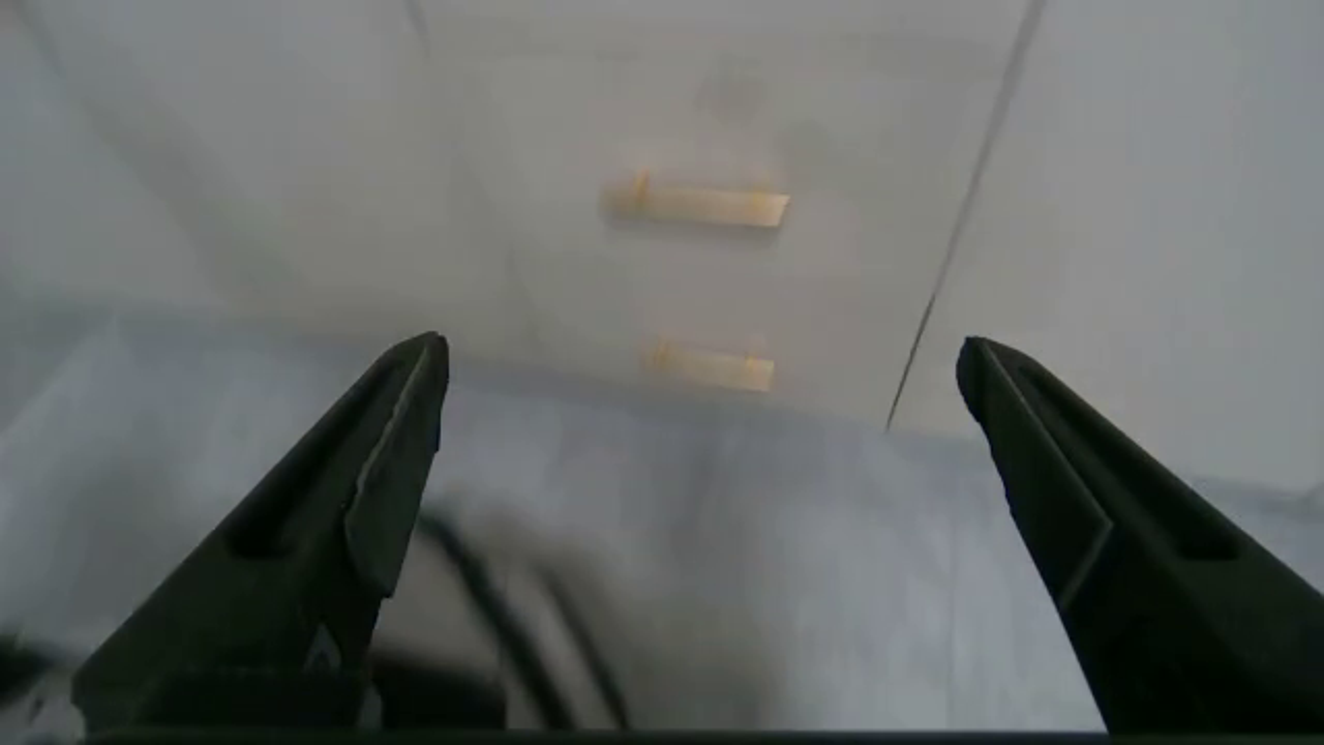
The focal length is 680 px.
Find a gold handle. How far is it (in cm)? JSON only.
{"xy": [636, 199], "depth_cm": 54.3}
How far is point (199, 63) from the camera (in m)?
0.531
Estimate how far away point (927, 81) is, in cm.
41.9
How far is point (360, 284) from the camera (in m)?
0.733
